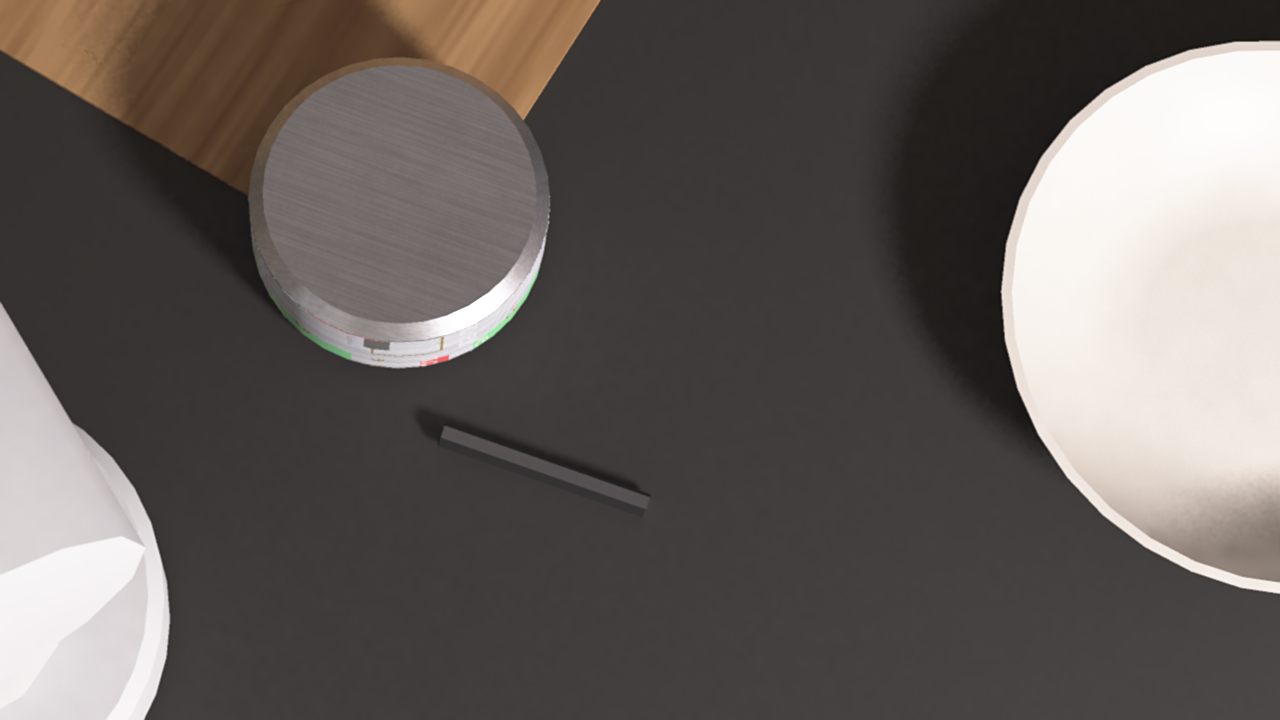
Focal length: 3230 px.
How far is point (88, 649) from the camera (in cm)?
86.7
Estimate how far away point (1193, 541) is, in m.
0.92
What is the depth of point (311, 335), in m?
0.92
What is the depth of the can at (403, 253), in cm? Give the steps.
Actual size: about 8.8 cm
Edges: (388, 58), (412, 366)
Size in pixels = sqrt((412 - 388)^2 + (366 - 58)^2) = 309 px
Distance from the camera = focal length * actual size / size in pixels = 3230 * 8.8 / 309 = 92.0 cm
